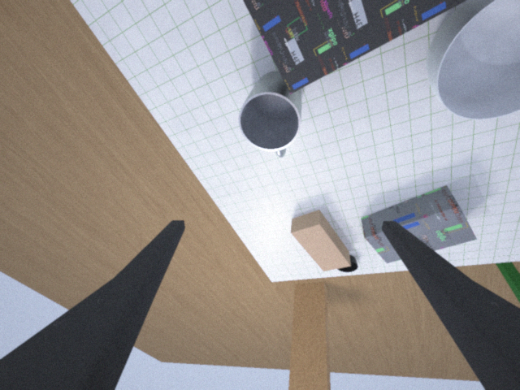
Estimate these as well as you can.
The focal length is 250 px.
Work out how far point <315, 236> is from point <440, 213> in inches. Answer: 8.7
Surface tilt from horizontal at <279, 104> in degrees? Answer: 0
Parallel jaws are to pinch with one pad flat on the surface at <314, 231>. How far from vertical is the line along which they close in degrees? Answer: 0
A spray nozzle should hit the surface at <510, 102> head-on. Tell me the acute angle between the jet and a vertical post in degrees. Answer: 87
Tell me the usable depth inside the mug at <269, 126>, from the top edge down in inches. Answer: 3.5
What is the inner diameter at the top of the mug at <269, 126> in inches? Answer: 3.0
